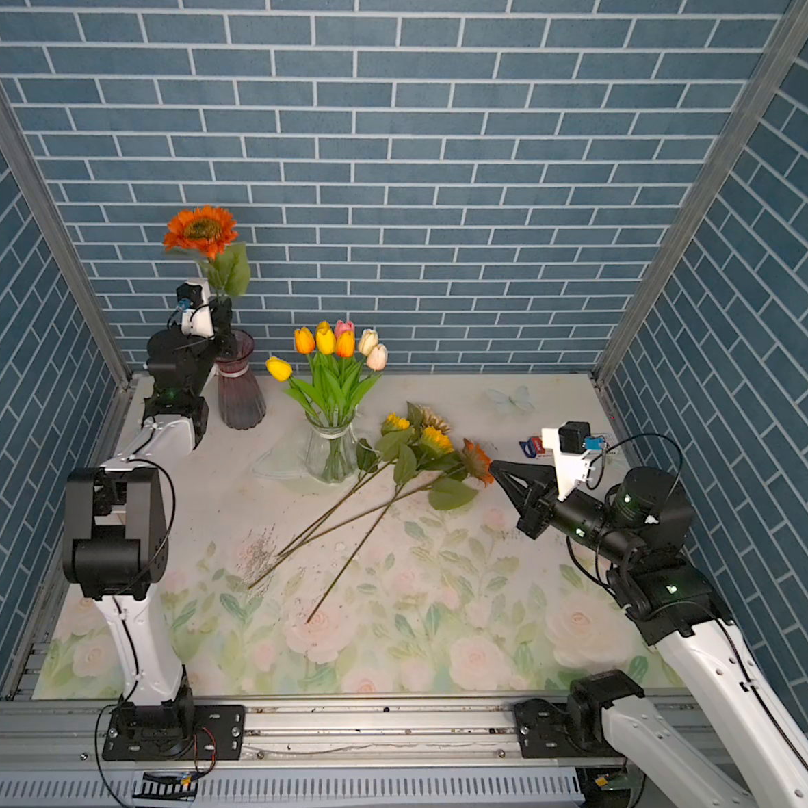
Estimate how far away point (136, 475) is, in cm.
54.3
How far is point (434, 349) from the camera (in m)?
1.22
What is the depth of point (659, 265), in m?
1.02
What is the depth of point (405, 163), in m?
0.88
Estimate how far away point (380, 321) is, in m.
1.14
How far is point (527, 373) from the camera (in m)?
1.28
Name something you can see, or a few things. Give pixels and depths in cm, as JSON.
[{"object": "white tulip", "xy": [367, 340], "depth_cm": 86.9}, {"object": "red orange tulip", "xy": [343, 341], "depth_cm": 84.4}, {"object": "orange yellow tulip", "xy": [326, 336], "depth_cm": 86.3}, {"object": "beige daisy flower", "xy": [429, 417], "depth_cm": 106.7}, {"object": "clear glass vase", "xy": [332, 456], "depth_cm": 101.2}]
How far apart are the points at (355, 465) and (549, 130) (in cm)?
68.6
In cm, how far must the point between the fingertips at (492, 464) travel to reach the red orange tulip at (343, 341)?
31.9
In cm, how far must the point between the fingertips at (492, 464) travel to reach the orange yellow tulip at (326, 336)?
35.4
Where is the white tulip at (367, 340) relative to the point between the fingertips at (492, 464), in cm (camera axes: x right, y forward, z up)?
-16.3, 17.7, 19.8
